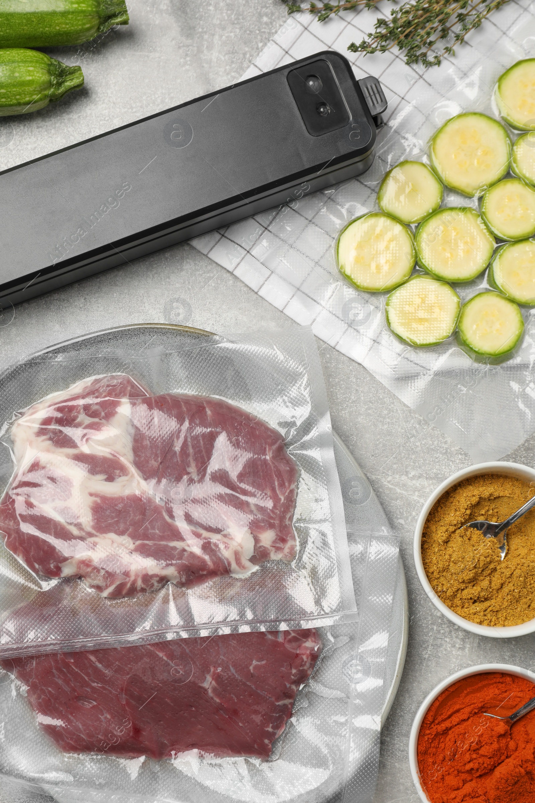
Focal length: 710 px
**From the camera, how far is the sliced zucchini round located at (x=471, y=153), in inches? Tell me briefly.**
It's roughly 15.3 in from the lens.

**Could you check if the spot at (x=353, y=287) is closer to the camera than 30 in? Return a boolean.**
true

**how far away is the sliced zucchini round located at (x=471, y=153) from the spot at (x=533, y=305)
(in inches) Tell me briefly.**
The distance is about 3.5 in.

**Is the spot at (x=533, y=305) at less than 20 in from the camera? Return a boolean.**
true

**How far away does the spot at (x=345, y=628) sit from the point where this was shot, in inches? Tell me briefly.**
It's roughly 14.4 in from the lens.

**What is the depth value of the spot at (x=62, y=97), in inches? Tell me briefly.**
I'd say 16.0 in.

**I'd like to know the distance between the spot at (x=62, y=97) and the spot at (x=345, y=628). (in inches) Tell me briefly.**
I'd say 13.1 in.

